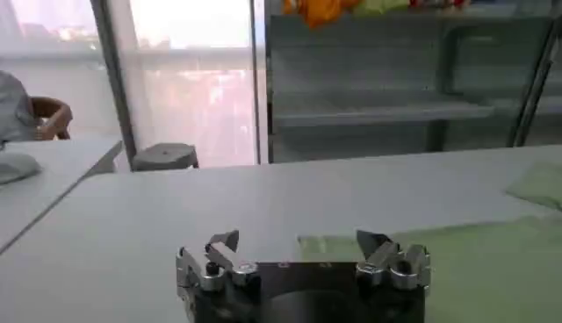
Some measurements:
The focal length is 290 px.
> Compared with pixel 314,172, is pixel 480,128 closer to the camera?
no
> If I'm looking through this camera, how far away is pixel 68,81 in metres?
around 1.44 metres
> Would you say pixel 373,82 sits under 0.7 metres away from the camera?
no
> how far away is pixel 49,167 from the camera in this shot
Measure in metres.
around 0.50 metres
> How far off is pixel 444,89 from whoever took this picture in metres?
around 1.43 metres
